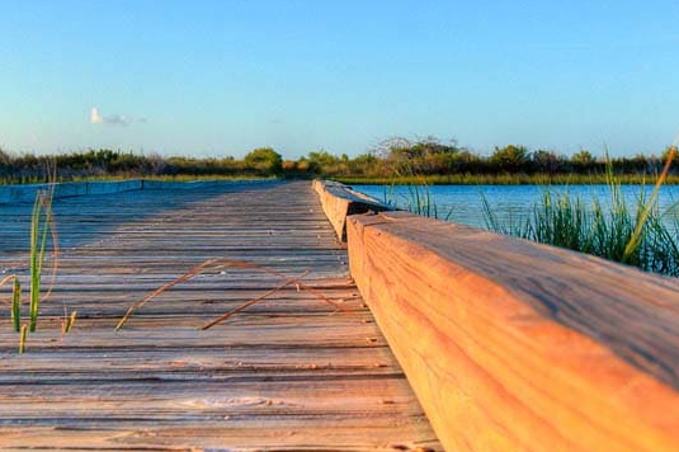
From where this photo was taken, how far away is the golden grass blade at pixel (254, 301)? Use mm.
1178

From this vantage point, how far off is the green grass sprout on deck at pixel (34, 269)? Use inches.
40.2

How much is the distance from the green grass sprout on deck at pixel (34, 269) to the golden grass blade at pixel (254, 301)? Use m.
0.289

